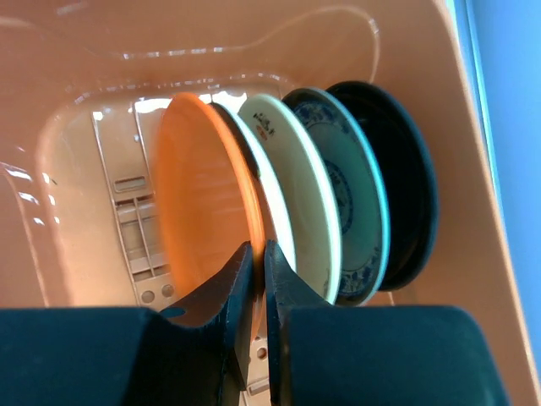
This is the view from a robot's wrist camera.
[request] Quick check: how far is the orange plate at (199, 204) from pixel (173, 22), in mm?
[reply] 115 mm
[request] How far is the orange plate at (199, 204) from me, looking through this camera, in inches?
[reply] 8.8 in
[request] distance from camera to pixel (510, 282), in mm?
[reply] 183 mm
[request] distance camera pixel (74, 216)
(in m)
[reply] 0.247 m
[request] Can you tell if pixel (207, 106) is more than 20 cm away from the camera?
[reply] no
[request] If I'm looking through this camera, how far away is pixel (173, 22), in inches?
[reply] 8.1 in
